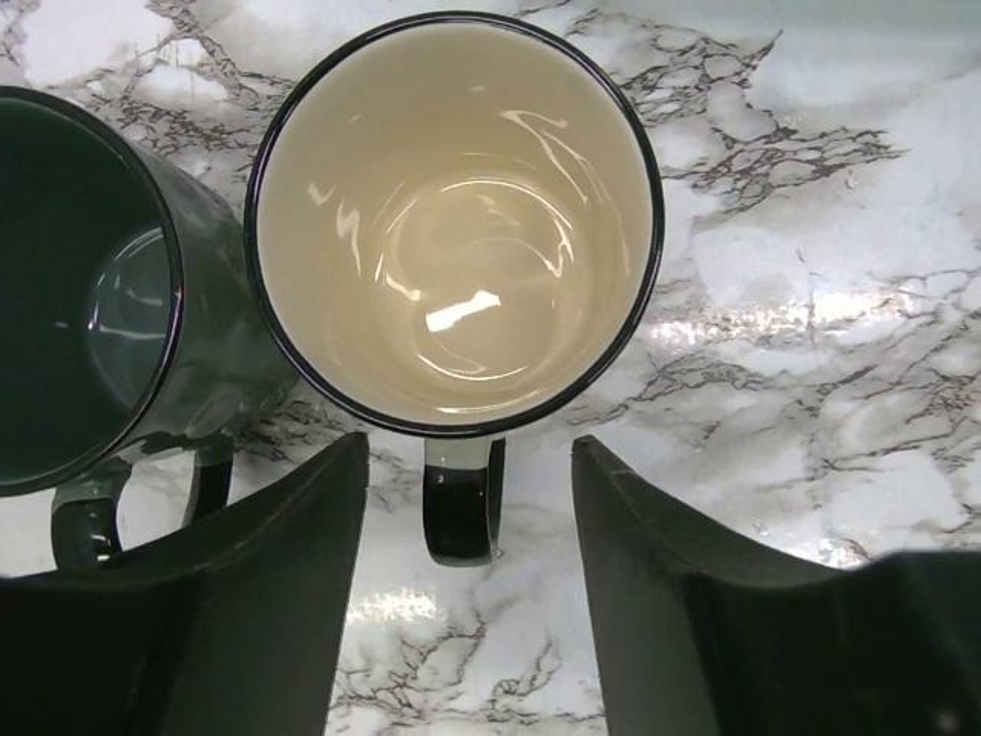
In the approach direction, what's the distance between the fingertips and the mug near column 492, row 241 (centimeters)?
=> 8 cm
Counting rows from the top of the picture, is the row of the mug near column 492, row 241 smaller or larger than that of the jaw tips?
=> smaller
